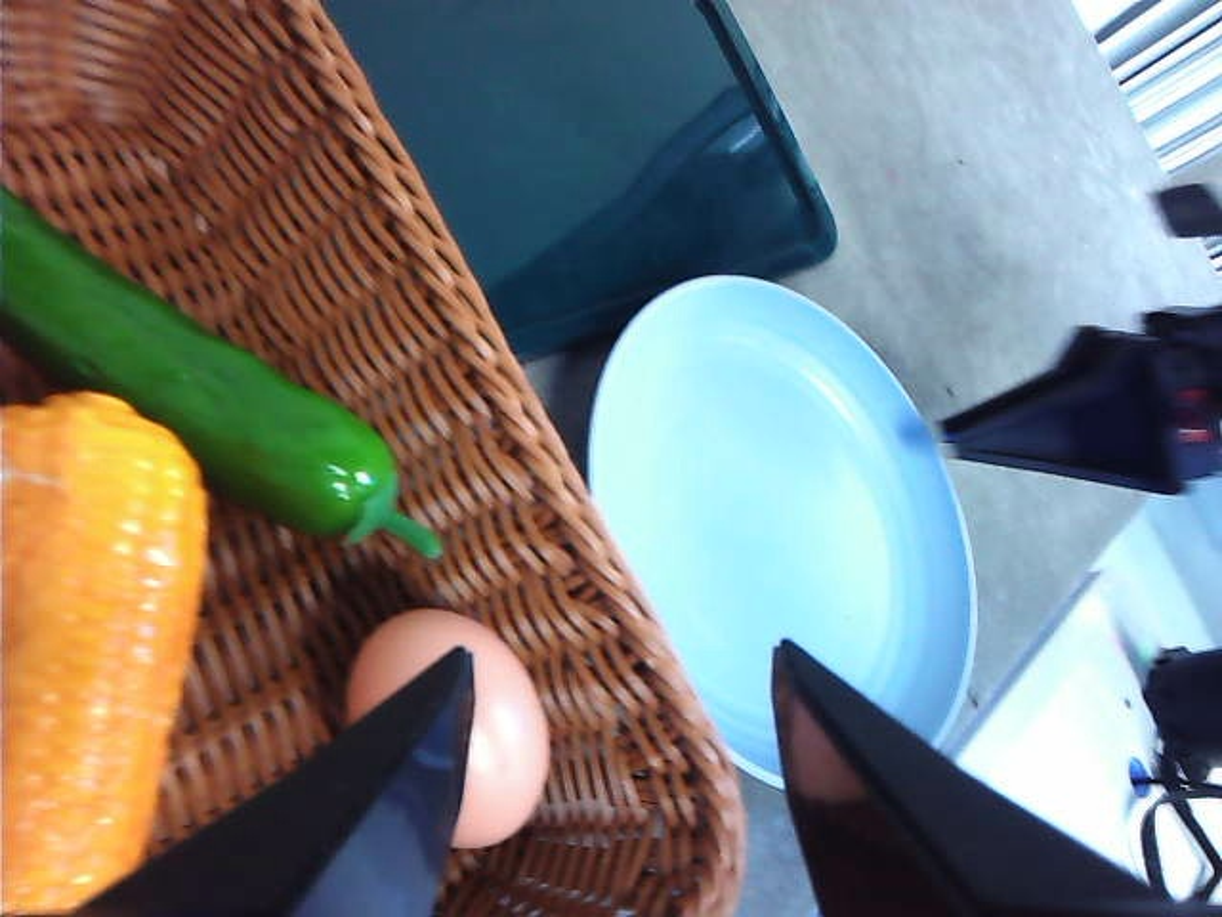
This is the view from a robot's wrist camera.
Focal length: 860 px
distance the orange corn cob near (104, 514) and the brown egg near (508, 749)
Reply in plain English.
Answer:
The distance from the orange corn cob near (104, 514) to the brown egg near (508, 749) is 10.1 cm.
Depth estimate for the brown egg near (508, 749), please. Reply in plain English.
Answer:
In this image, the depth of the brown egg near (508, 749) is roughly 20.7 cm.
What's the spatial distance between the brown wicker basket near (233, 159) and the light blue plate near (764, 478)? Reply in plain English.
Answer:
distance from the brown wicker basket near (233, 159) to the light blue plate near (764, 478) is roughly 22.6 cm
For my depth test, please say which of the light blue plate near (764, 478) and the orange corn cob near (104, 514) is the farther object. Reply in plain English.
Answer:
In this photo, of the light blue plate near (764, 478) and the orange corn cob near (104, 514), the more distant one is the light blue plate.
